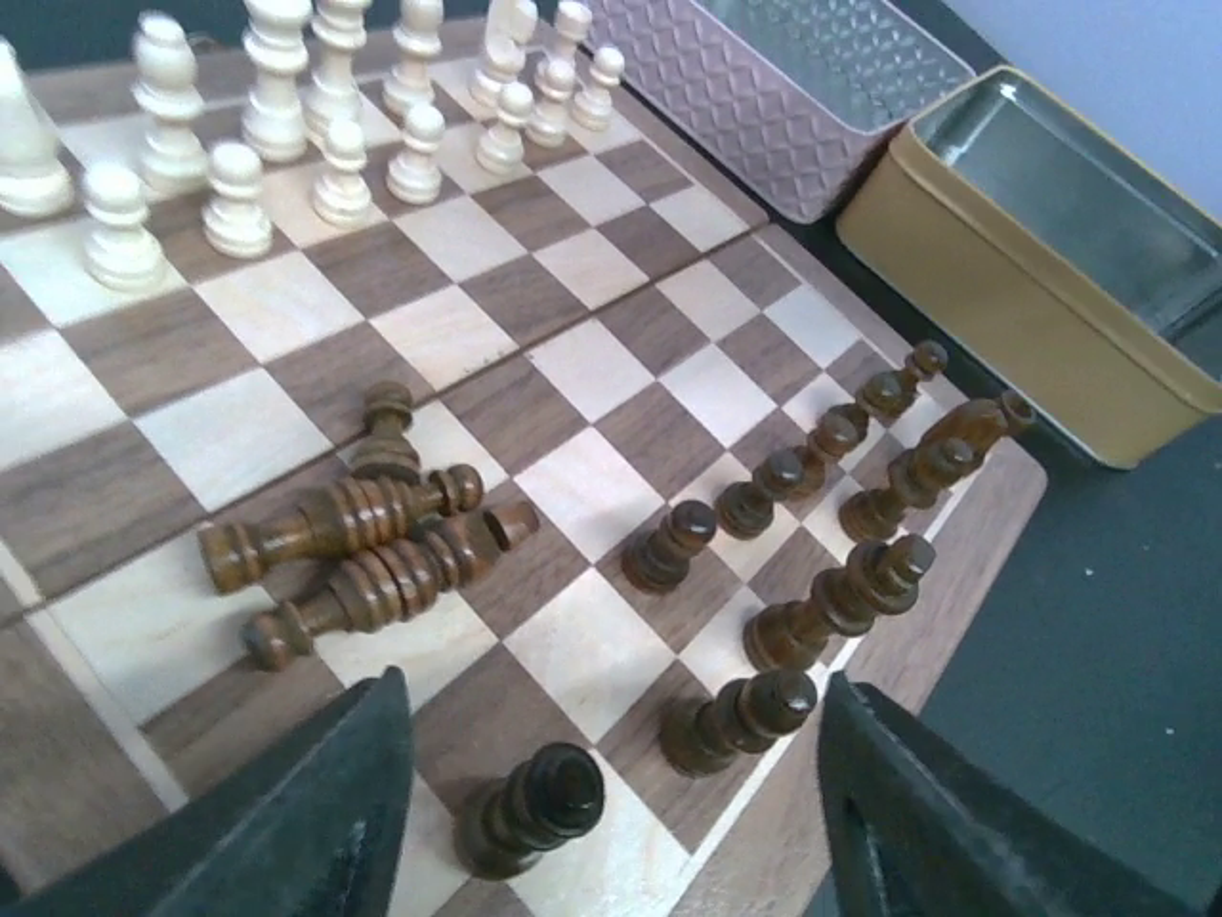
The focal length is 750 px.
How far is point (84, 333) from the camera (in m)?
0.167
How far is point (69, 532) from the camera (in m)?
0.143
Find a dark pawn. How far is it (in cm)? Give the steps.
Position in the image: (527, 812)
Edge pixels: (506, 778), (553, 848)
Apparent size = sqrt((553 - 506)**2 + (848 - 778)**2) = 84 px
Actual size ~ 1.2 cm
Depth = focal length * actual size / apparent size = 750 * 1.2 / 84 = 10.7 cm
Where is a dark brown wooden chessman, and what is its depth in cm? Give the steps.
Position in the image: (875, 583)
Edge pixels: (823, 572), (859, 635)
Apparent size = sqrt((859 - 823)**2 + (635 - 572)**2) = 73 px
Actual size ~ 1.5 cm
Depth = focal length * actual size / apparent size = 750 * 1.5 / 73 = 15.4 cm
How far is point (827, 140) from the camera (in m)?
0.324
